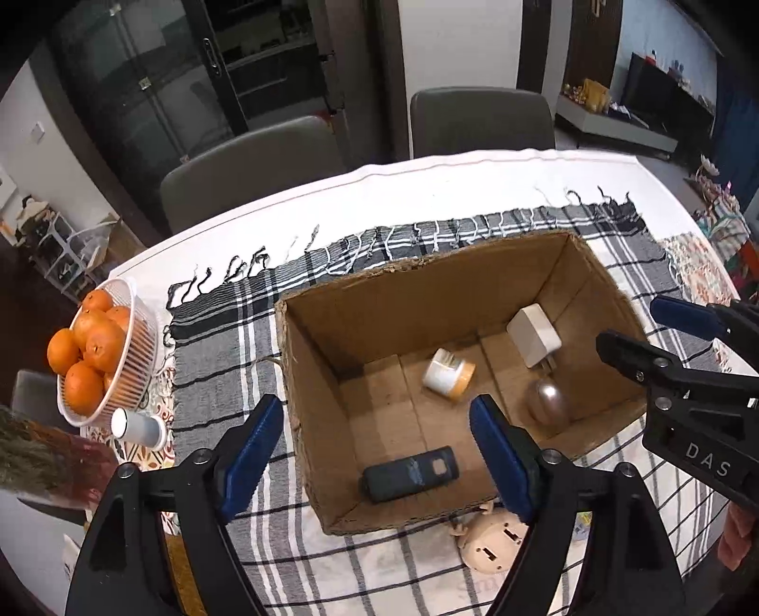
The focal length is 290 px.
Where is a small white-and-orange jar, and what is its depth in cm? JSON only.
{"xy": [448, 375], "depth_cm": 25.8}
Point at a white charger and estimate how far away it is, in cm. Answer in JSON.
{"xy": [534, 334], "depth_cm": 25.5}
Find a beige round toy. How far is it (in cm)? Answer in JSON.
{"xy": [494, 545], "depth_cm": 18.5}
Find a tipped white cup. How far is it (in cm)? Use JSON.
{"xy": [138, 427], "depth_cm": 25.1}
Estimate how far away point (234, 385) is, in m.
0.317
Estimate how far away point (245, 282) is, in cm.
38.8
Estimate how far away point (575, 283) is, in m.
0.204
